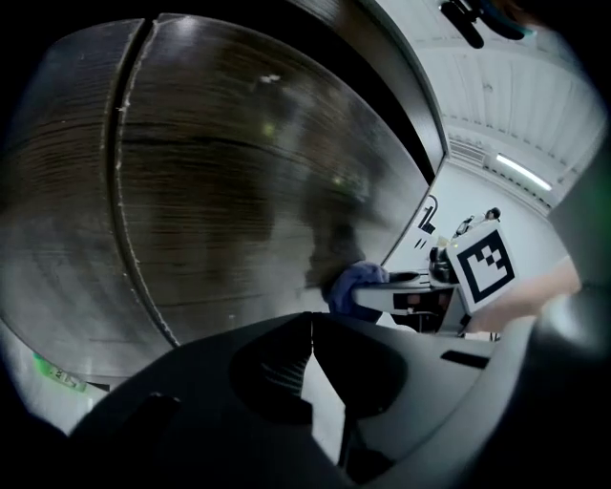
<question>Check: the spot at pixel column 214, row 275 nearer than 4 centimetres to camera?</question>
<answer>No.</answer>
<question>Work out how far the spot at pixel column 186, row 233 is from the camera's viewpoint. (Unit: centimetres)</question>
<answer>I'd estimate 7.5 centimetres.</answer>
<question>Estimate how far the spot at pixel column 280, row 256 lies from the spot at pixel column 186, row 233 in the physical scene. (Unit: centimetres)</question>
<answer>The distance is about 7.6 centimetres.</answer>
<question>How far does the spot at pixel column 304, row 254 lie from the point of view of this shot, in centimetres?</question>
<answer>About 14.3 centimetres from the camera.</answer>
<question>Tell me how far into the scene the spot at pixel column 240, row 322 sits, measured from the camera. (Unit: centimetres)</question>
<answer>Roughly 15.7 centimetres.</answer>
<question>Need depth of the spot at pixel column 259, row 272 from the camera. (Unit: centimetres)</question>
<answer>About 12.6 centimetres.</answer>
